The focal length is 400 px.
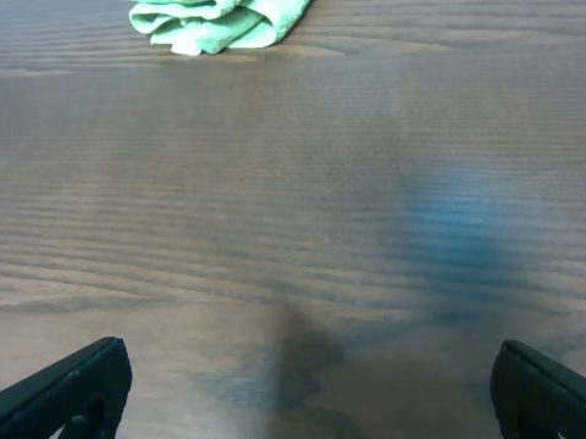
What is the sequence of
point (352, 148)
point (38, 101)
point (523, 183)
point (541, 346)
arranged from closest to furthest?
point (541, 346) → point (523, 183) → point (352, 148) → point (38, 101)

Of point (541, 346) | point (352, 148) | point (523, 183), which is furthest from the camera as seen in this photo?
point (352, 148)

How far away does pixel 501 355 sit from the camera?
0.090 metres

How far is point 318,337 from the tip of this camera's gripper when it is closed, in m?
0.089

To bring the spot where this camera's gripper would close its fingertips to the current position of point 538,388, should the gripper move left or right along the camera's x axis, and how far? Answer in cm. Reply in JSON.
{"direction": "right", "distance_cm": 4.5}

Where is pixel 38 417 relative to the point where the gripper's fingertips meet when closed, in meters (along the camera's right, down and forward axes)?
(-0.045, -0.001, -0.028)

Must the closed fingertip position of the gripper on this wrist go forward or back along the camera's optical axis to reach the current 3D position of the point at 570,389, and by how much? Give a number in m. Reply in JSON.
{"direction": "back", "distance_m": 0.029}

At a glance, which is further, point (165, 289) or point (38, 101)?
point (38, 101)

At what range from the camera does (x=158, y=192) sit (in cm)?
24.2

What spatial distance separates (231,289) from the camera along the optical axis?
201 millimetres

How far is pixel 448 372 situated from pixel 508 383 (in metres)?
0.084

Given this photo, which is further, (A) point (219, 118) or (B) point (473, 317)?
(A) point (219, 118)

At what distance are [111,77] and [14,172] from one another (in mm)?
98

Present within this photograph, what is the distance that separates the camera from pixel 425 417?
0.516 ft

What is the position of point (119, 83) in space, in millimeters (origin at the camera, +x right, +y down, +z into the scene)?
(-131, -103, 302)

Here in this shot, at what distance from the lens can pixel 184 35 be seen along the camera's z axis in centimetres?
29.8

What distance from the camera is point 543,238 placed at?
0.606 ft

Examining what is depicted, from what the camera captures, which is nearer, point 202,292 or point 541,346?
point 541,346

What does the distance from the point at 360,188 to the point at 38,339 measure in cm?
18.6

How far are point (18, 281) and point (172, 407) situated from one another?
0.401ft

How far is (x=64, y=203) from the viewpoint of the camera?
25.0cm

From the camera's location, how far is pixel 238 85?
0.277m

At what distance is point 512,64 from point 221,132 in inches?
7.45

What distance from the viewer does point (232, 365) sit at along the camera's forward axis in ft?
0.597

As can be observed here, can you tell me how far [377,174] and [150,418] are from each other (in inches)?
6.46

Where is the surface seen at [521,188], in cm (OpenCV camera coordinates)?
(11.8, -1.6, 20.0)

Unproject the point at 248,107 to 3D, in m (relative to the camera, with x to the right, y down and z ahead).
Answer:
(-0.029, -0.074, 0.264)
